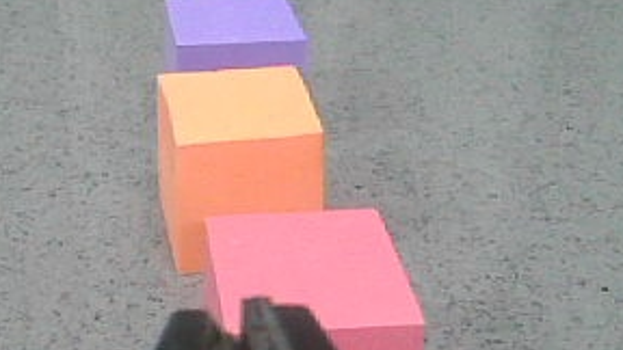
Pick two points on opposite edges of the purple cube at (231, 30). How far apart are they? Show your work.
Real size ~ 6.3 cm
Edge pixels: (166, 32), (300, 29)
Size in the image = sqrt((300 - 166)**2 + (32 - 29)**2) = 134 px
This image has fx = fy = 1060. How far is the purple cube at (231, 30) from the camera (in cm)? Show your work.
Distance from the camera = focal length * real size / size in the image = 1060 * 6.3 / 134 = 49.8 cm
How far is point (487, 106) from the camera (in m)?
0.558
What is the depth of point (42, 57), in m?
0.600
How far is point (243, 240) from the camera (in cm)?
34.6
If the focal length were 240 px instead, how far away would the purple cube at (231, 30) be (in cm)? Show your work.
Distance from the camera = focal length * real size / size in the image = 240 * 6.3 / 134 = 11.3 cm
